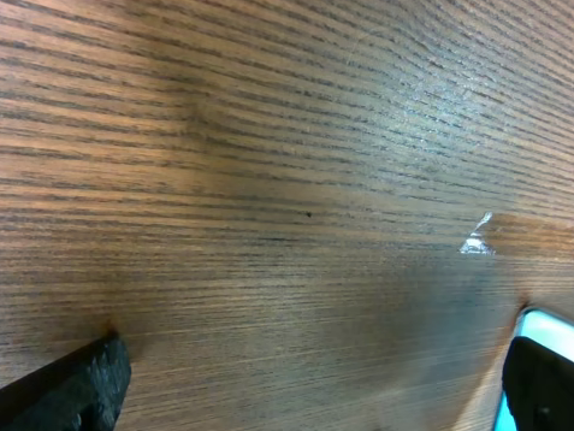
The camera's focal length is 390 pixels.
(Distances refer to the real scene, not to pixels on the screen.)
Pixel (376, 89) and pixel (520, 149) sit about 0.063 metres from each other.
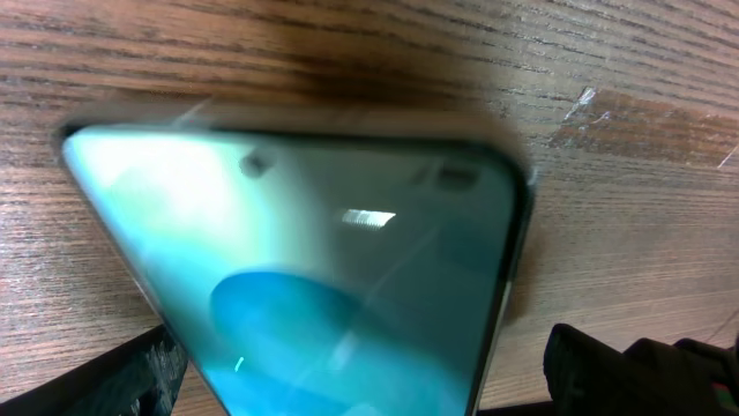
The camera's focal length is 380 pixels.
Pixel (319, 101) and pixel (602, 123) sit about 0.082 metres from each other.
